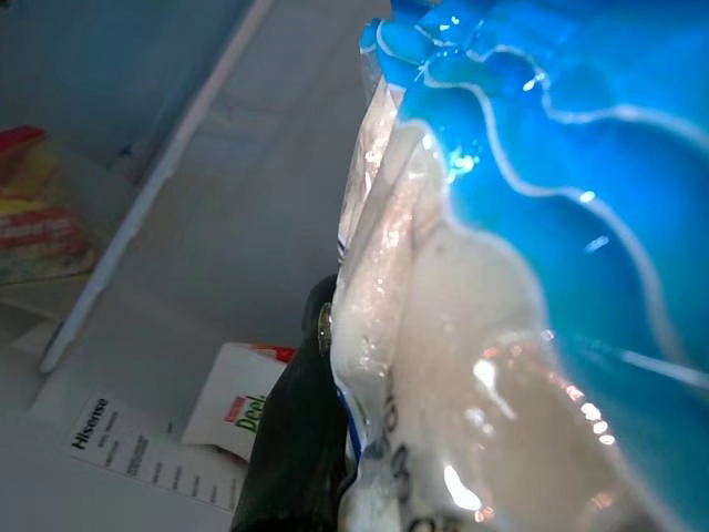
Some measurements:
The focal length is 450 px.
Question: Need to know the nearer one: the spot at pixel [136, 429] or the spot at pixel [361, 451].
Answer: the spot at pixel [361, 451]

Question: If you stretched a string from the spot at pixel [321, 390] straight to the spot at pixel [377, 361], how long would it be?
Answer: 1.0 cm

Question: Is the spot at pixel [321, 390] in excess of 13 cm from the lens? True or false?
Answer: false

Question: From the camera, how far is the spot at pixel [391, 326]?
Answer: 6.2 cm

Question: The spot at pixel [408, 34] to the spot at pixel [366, 431], how far?
Answer: 6.7 cm

Question: How far into the scene is the spot at pixel [366, 431], counting from the camera?
Answer: 6.2 cm

